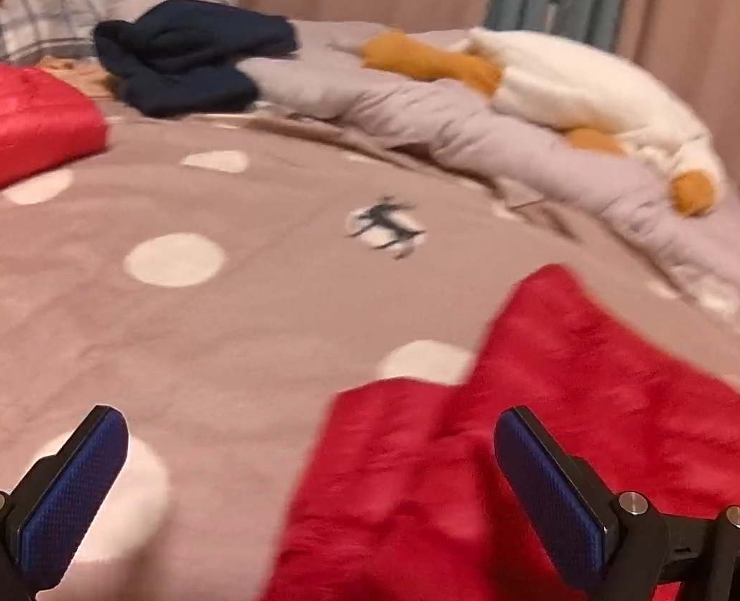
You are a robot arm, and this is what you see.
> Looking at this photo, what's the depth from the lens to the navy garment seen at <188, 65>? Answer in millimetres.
About 549 millimetres.
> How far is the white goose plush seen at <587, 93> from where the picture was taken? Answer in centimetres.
The camera is 59.8 centimetres from the white goose plush seen at <587, 93>.
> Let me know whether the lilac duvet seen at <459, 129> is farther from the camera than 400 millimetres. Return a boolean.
True
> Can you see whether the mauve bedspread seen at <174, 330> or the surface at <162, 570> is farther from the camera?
The mauve bedspread seen at <174, 330> is more distant.
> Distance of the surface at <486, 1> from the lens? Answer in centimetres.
It's 106.1 centimetres away.
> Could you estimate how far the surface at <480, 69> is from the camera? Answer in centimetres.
Around 63.9 centimetres.
